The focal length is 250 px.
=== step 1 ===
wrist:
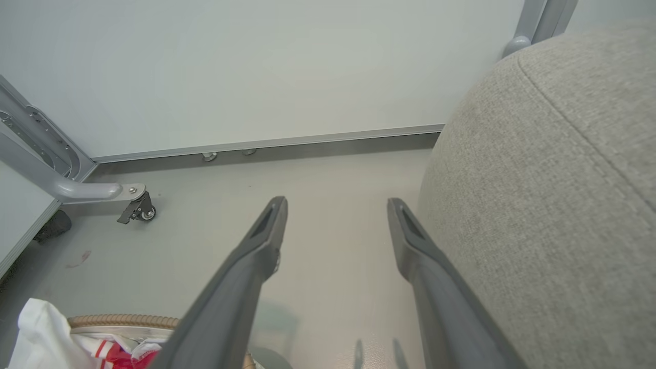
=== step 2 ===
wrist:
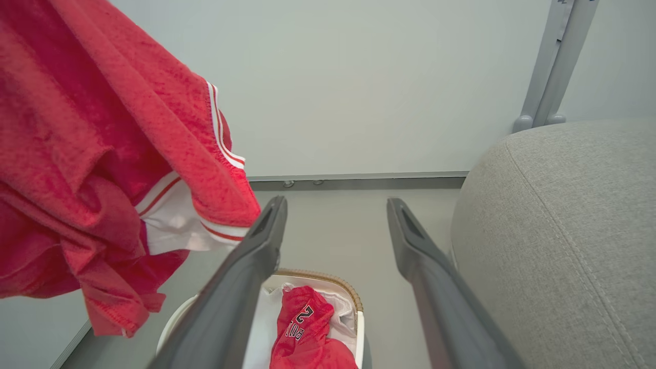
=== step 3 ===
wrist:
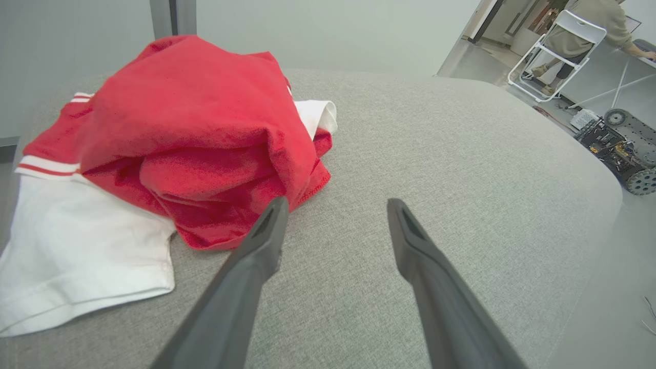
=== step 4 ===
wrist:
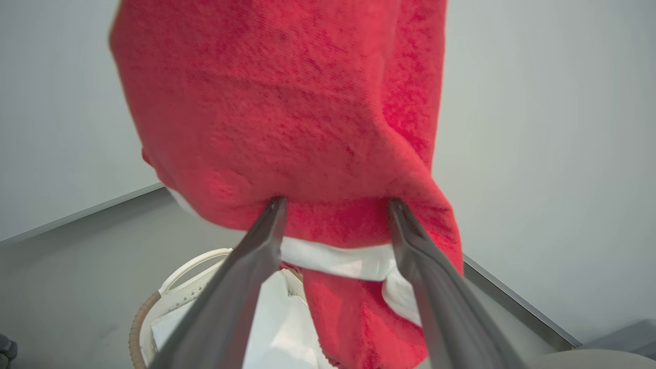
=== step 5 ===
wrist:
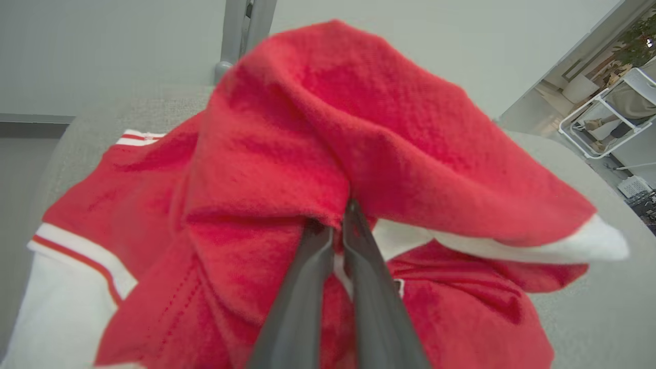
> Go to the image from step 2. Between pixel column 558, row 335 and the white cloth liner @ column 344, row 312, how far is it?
I get 281 millimeters.
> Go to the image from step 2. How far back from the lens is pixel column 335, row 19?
It's about 527 millimeters away.
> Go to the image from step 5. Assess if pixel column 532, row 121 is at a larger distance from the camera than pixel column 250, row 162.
yes
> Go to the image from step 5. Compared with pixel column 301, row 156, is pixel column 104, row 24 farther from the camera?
yes
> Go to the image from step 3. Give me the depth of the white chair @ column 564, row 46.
2201 millimeters, roughly.
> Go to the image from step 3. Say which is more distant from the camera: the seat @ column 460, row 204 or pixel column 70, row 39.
Pixel column 70, row 39 is the farther one.
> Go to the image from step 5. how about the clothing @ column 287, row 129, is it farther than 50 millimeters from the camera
yes
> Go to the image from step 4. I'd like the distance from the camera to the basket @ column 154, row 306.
It's 351 millimeters away.
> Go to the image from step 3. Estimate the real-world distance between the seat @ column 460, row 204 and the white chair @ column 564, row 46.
My estimate is 3084 millimeters.
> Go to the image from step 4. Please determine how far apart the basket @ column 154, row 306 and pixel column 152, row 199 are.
Just about 378 millimeters.
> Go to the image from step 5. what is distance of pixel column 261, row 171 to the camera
92 millimeters or so.
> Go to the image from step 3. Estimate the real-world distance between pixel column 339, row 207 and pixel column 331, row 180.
Around 32 millimeters, point to point.
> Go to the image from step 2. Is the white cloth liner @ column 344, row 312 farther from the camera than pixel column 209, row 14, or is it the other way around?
Pixel column 209, row 14.
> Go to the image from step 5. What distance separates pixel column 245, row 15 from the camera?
The depth is 445 millimeters.
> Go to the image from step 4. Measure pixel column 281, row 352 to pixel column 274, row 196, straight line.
413 millimeters or so.
